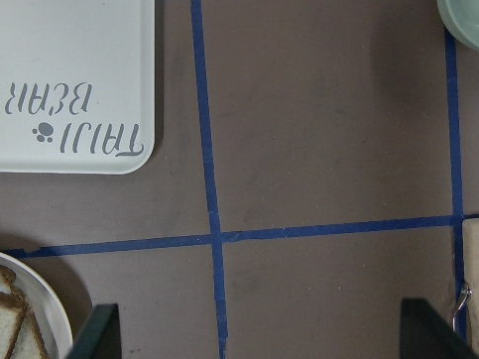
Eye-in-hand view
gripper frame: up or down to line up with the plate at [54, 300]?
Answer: To aim directly at the plate at [54, 300], the end effector must shift, in its own frame, down.
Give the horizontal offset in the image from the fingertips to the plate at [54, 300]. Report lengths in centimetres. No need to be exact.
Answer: 18 centimetres to the left to line up with the plate at [54, 300].
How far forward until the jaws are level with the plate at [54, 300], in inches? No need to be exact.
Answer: Approx. 11 inches.
